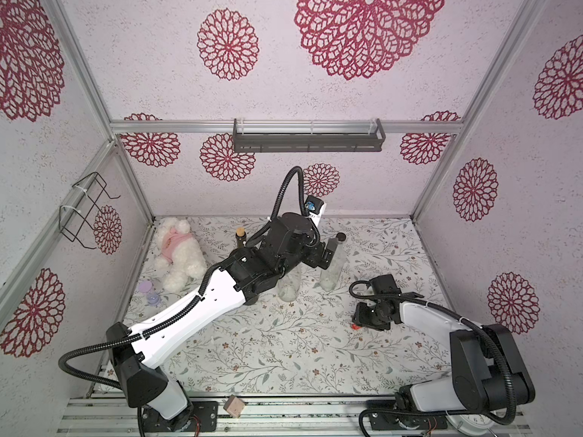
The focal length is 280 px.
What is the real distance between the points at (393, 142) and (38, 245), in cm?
111.9
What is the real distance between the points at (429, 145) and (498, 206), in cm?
32.4
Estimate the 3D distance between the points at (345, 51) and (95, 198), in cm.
83.8
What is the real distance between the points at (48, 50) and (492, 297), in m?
1.413
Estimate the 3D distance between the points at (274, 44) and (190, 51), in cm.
23.7
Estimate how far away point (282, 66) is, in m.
0.822
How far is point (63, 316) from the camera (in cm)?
76.6
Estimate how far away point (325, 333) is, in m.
0.908
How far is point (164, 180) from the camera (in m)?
1.125
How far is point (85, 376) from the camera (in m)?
0.462
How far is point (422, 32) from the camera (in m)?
0.762
